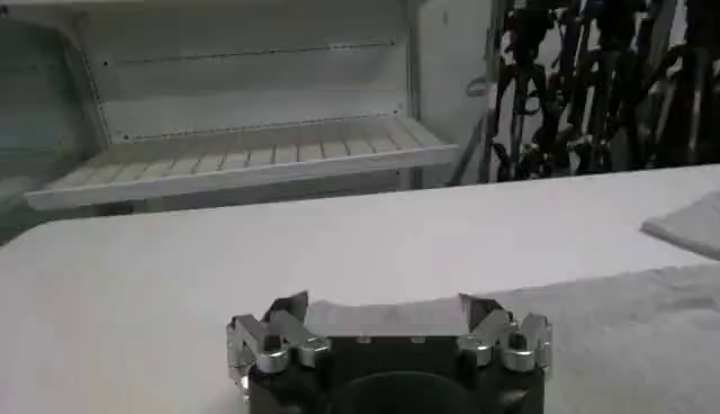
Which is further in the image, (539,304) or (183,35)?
(183,35)

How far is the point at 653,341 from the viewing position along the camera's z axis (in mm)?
245

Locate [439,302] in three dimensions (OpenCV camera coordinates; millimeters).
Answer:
(61, 71, 292)

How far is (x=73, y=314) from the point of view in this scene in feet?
0.980

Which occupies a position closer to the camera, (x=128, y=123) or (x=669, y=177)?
(x=669, y=177)

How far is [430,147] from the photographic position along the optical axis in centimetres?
85.0

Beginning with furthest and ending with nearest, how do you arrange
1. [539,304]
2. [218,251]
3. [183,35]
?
[183,35] > [218,251] > [539,304]

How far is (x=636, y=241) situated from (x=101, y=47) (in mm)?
1225

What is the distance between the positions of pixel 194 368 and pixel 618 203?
0.466m

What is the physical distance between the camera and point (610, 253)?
0.339m

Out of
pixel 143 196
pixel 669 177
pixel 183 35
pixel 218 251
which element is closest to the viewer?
pixel 218 251

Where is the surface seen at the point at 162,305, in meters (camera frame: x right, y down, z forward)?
(-0.163, 0.077, 0.304)

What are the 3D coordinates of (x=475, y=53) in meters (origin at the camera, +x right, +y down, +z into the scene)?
(0.228, -0.317, 0.739)

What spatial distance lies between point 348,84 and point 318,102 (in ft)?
0.340

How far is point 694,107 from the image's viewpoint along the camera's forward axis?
3.395 ft

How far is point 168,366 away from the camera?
9.71 inches

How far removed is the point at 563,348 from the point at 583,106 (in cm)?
96.8

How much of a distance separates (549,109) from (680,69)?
0.575 metres

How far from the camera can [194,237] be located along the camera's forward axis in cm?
40.4

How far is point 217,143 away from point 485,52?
701mm

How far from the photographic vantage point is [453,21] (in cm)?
80.8

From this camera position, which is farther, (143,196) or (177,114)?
(177,114)

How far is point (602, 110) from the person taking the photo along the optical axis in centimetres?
103.8
